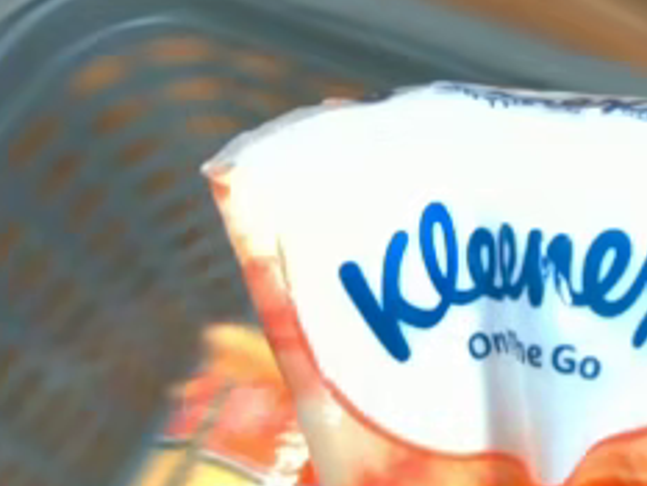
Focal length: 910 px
- point (523, 1) behind point (134, 184) (depth) (cm): 26.0
- depth margin point (165, 245) over point (40, 109) (cm): 10.0
- point (606, 40) z-depth (cm): 66.9
- point (12, 348) z distance from camera (cm): 43.0
- estimated 3D distance, point (623, 401) to point (606, 40) (cm): 66.2
- point (623, 401) depth (cm): 6.0
- measured distance point (165, 245) to point (12, 348) (cm): 8.4
